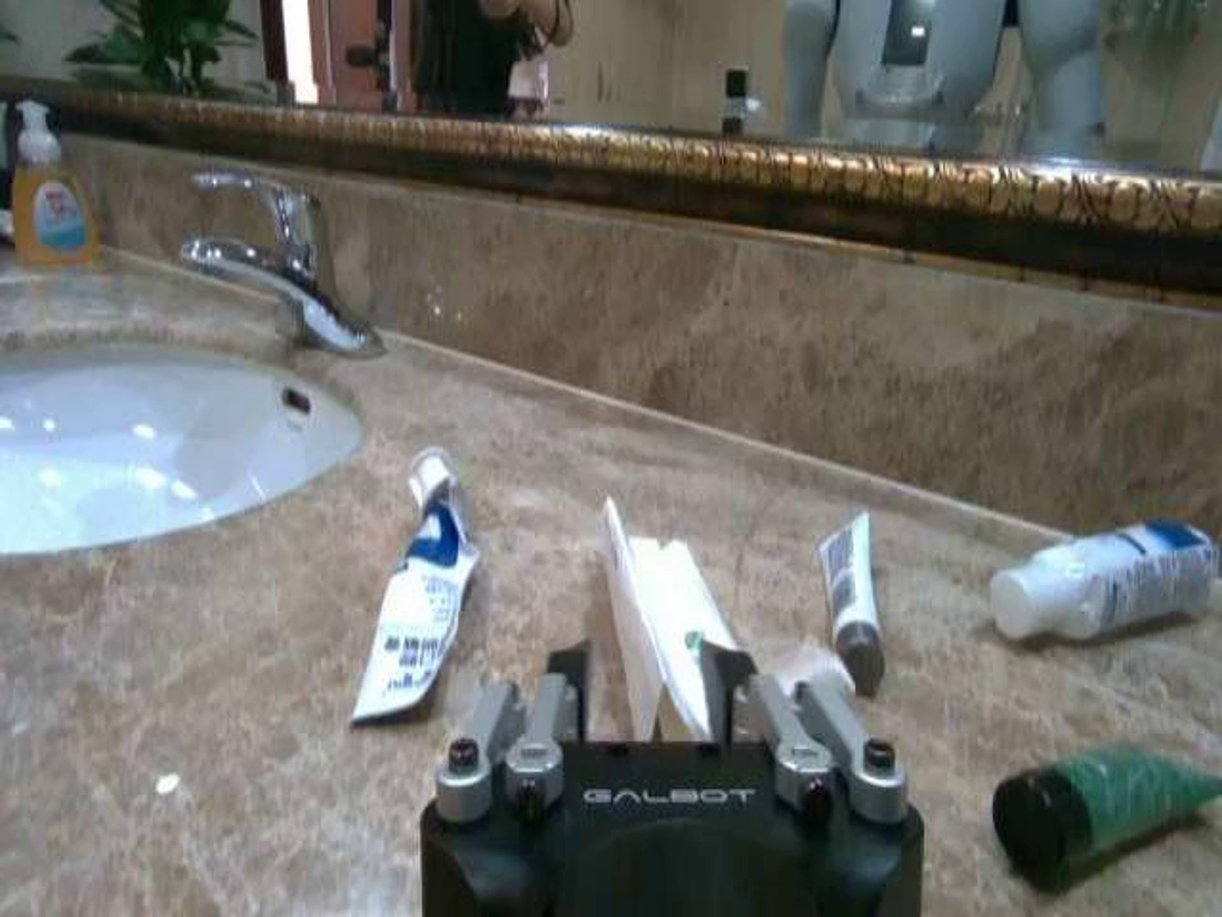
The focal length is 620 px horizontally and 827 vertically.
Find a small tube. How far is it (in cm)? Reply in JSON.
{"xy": [852, 595], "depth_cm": 30.9}
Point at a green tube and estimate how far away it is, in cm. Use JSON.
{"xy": [1096, 805], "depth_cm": 21.2}
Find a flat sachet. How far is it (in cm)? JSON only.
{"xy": [422, 608], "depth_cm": 29.4}
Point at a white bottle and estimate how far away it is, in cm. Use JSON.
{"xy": [1110, 575], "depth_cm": 31.5}
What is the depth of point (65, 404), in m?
0.604
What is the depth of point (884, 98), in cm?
107.2
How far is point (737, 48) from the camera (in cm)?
245.5
